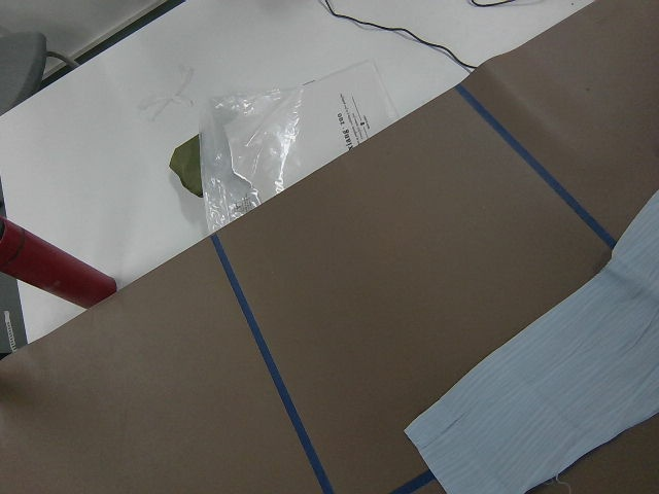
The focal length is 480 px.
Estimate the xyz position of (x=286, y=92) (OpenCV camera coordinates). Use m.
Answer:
(-0.080, -0.294, 0.891)

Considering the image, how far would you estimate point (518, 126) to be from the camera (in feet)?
2.03

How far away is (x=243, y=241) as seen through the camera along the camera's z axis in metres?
0.66

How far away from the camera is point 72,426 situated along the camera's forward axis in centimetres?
60.8

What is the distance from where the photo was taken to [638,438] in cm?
44.8

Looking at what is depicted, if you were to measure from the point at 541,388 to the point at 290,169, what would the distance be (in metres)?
0.50

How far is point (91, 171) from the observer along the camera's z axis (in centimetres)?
94.2

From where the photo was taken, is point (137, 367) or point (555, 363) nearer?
point (555, 363)

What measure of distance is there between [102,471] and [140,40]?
0.91 meters

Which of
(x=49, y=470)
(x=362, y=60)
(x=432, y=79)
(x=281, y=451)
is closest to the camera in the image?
(x=281, y=451)

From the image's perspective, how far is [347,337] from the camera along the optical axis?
1.847 ft

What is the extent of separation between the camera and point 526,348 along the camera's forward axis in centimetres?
50.6

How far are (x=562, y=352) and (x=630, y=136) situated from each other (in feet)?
0.93

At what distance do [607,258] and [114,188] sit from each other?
0.82 m

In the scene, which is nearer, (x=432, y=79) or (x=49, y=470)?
(x=49, y=470)

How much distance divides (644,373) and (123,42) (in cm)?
116.1

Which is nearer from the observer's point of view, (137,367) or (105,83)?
(137,367)

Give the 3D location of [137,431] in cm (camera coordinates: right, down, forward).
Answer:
(-23.4, 22.2, 58.3)

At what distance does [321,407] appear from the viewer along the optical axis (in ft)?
1.76

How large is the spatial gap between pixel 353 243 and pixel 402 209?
7.6cm

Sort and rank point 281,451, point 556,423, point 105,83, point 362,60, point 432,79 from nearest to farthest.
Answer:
point 556,423 < point 281,451 < point 432,79 < point 362,60 < point 105,83

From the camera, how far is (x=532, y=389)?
1.602ft

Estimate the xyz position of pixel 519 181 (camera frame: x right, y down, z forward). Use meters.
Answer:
(0.232, -0.084, 0.587)
